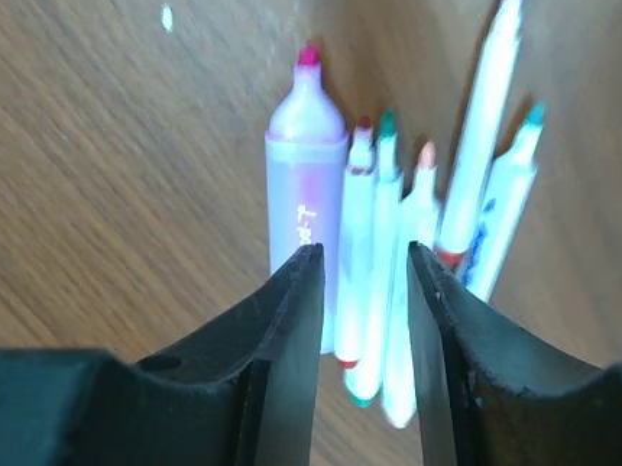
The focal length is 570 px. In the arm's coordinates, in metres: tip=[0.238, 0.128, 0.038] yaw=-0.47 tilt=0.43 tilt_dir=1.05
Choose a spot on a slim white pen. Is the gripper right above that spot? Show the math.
Slim white pen: pixel (362, 379)
Where the gripper would land: (362, 208)
Gap right in the picture ≈ 0.000 m
Gap up in the picture ≈ -0.068 m
Picture right, in the arm's axes = (cos(yaw), sin(yaw)) = (cos(-0.47), sin(-0.47)) = (0.892, -0.453)
Picture up, in the arm's axes = (-sin(yaw), cos(yaw)) = (0.453, 0.892)
Move = gap right · picture right + gap up · picture up = 0.000 · (0.892, -0.453) + (-0.068) · (0.453, 0.892) = (-0.031, -0.061) m
Target = tip + move = (0.238, 0.128) + (-0.031, -0.061) = (0.207, 0.067) m
Length of the move = √((-0.031)² + (-0.061)²) = 0.068 m
Lined up (within 0.02 m)? 0.068 ≥ 0.02, so no
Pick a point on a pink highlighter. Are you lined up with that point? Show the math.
Pink highlighter: pixel (307, 136)
Where the gripper would land: (362, 208)
Gap right in the picture ≈ -0.015 m
Gap up in the picture ≈ 0.025 m
Picture right, in the arm's axes = (cos(yaw), sin(yaw)) = (cos(-0.47), sin(-0.47)) = (0.892, -0.453)
Picture up, in the arm's axes = (-sin(yaw), cos(yaw)) = (0.453, 0.892)
Move = gap right · picture right + gap up · picture up = -0.015 · (0.892, -0.453) + 0.025 · (0.453, 0.892) = (-0.002, 0.029) m
Target = tip + move = (0.238, 0.128) + (-0.002, 0.029) = (0.236, 0.157) m
Length of the move = √((-0.002)² + 0.029²) = 0.029 m
Lined up (within 0.02 m)? 0.029 ≥ 0.02, so no
